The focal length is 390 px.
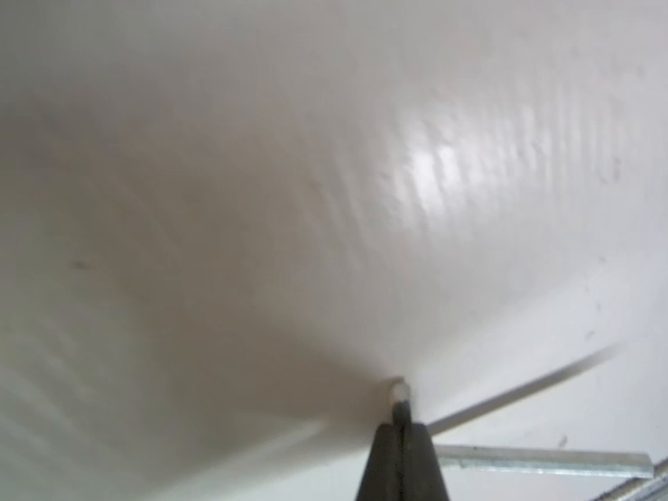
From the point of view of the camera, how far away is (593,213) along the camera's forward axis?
0.08 meters

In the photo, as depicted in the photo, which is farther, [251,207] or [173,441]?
[173,441]

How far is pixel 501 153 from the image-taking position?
0.07m

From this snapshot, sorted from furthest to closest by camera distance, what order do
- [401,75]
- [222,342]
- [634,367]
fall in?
1. [634,367]
2. [222,342]
3. [401,75]

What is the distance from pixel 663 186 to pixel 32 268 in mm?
119

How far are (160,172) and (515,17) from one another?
0.06 metres

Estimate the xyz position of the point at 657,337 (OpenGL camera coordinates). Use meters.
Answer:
(0.096, -0.024, -0.101)

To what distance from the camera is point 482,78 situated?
60mm

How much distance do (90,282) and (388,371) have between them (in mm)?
59

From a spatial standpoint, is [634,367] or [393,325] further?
[634,367]

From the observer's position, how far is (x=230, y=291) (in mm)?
74

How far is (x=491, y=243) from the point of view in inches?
3.01

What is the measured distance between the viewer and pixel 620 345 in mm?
100

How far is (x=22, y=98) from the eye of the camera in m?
0.06

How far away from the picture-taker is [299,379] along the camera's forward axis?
0.09 m

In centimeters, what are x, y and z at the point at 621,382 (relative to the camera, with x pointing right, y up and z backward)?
(8.9, -3.9, -10.9)

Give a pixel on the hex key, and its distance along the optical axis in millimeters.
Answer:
(540,464), 112 millimeters

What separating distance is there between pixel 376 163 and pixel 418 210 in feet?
0.04
